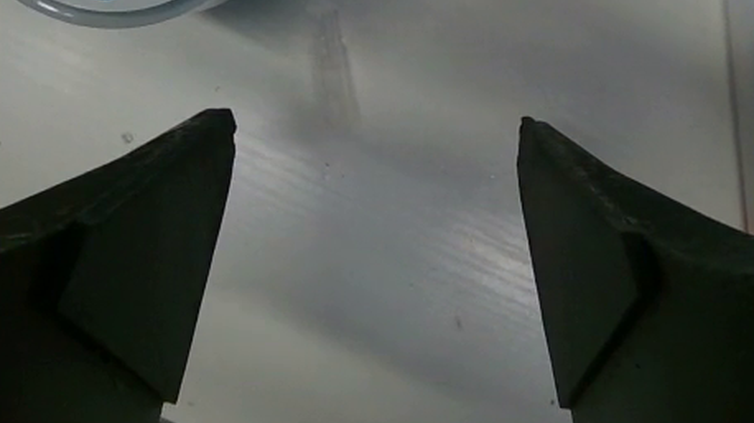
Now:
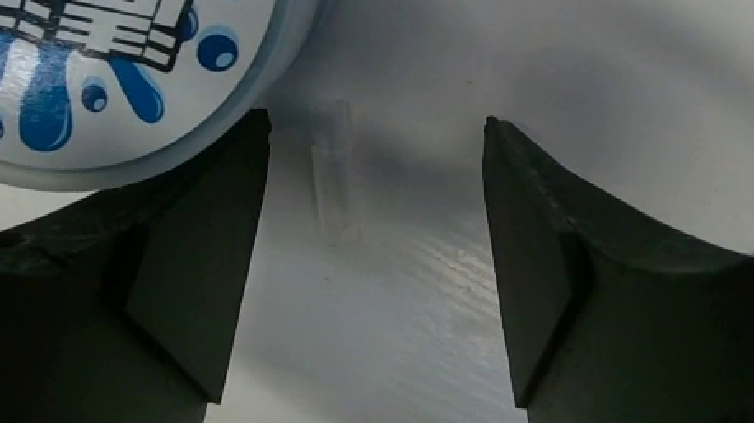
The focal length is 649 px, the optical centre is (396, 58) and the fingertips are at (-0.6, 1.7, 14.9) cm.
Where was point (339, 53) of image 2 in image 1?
out of view
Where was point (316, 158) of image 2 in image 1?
[314, 55]
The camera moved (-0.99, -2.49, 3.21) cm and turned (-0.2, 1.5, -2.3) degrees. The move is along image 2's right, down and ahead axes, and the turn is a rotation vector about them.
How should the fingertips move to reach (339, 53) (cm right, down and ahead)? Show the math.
Same point in image 1: out of view, so can't triangulate
Depth: about 14.8 cm
Right of the camera = (x - centre x) * depth / focal length = (339 - 396) * 14.8 / 649 = -1.3 cm
Down from the camera = (y - centre y) * depth / focal length = (53 - 58) * 14.8 / 649 = -0.1 cm
From the fingertips = (right, down, depth) - fingertips = (-1.3, -0.1, 14.8) - (-0.6, 1.7, 14.9) = (-0.7, -1.8, -0.1) cm
Is that point where the fingertips would close? maybe
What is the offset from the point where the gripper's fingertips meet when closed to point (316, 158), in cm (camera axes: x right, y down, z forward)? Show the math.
Same point in image 1: (314, 55)
Lens distortion: small
Without the rotation = (314, 55) rotated by (0.2, -1.5, 2.3) degrees = (297, 49)
Parallax in y = 49 - 158 = -109 px
Pixels from centre = 49 - 58 = -9 px
Depth = (focal length * move down - pixels from centre * move ahead) / parallax = (649 * (-2.49) - (-9) * 3.21) / (-109) = (-1616.01 - (-28.89)) / (-109) = -1587.12 / (-109) = 14.6 cm
Right of the camera = (x - centre x) * depth / focal length = (316 - 396) * 14.6 / 649 = -1.8 cm
Down from the camera = (y - centre y) * depth / focal length = (158 - 58) * 14.6 / 649 = 2.2 cm
From the fingertips = (right, down, depth) - fingertips = (-1.8, 2.2, 14.6) - (-0.6, 1.7, 14.9) = (-1.2, 0.5, -0.3) cm
Is that point where the fingertips would close? yes
